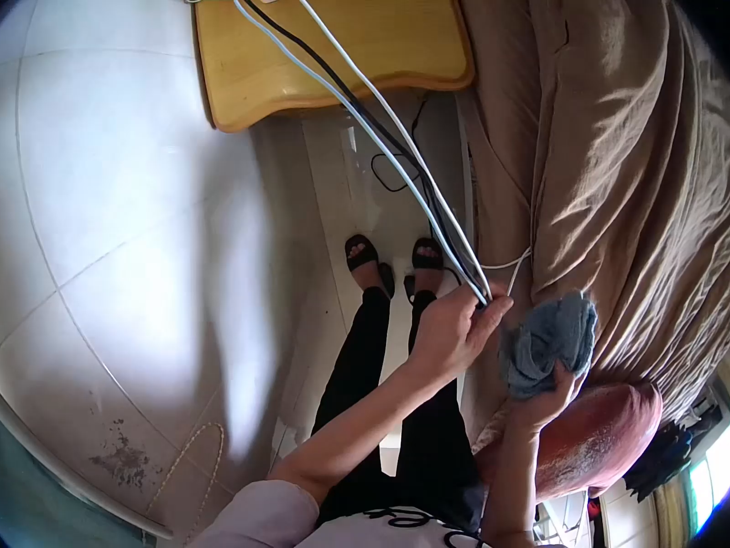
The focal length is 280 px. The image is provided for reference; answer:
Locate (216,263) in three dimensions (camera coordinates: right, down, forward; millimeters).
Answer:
(-225, -17, 384)

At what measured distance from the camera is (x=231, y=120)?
1.132 ft

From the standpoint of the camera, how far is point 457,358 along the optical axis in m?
0.268

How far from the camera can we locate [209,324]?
35.8 centimetres

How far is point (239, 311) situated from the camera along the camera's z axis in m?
0.439

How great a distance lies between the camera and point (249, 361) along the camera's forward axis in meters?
0.450

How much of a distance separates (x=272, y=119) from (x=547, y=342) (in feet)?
2.232

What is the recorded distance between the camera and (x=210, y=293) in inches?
14.47

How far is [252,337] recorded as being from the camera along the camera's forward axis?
18.51 inches

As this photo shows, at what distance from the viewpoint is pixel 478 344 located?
0.885 feet

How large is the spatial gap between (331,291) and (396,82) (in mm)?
830

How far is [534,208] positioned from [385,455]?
21.87 inches

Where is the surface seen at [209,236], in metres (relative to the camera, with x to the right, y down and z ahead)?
(-0.228, -0.057, 0.365)

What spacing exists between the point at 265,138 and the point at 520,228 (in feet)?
1.799

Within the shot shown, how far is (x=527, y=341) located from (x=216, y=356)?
1.380ft

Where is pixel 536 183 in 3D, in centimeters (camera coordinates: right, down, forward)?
(21.3, -11.1, 28.7)

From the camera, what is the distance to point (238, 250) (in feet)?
1.471

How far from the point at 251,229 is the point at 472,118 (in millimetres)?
429
